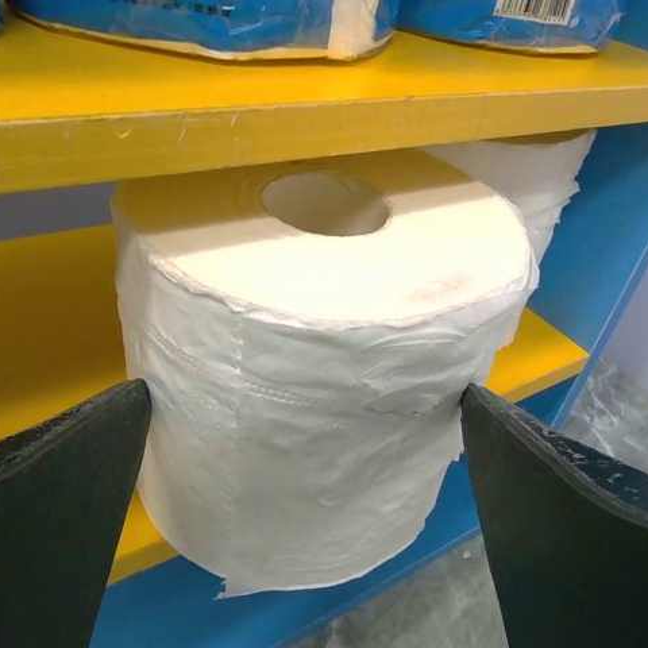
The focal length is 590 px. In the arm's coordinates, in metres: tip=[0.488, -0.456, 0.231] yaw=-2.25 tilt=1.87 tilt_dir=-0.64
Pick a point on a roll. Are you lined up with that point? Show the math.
Roll: at (330, 277)
Spot straight below the gripper: (302, 396)
Gap right in the picture ≈ 0.002 m
Gap up in the picture ≈ -0.005 m (measured parallel to the ground, though from here the point appears above the landing spot)
Picture right, in the arm's axes = (cos(yaw), sin(yaw)) = (cos(-2.25), sin(-2.25)) = (-0.628, -0.778)
Picture up, in the arm's axes = (-sin(yaw), cos(yaw)) = (0.778, -0.628)
Move = gap right × picture right + gap up × picture up = 0.002 × (-0.628, -0.778) + (-0.005) × (0.778, -0.628) = (-0.005, 0.002) m
Goal = tip + move = (0.488, -0.456) + (-0.005, 0.002) = (0.483, -0.454) m
Length of the move = √((-0.005)² + 0.002²) = 0.005 m
Lined up (within 0.02 m)? 0.005 < 0.02, so yes
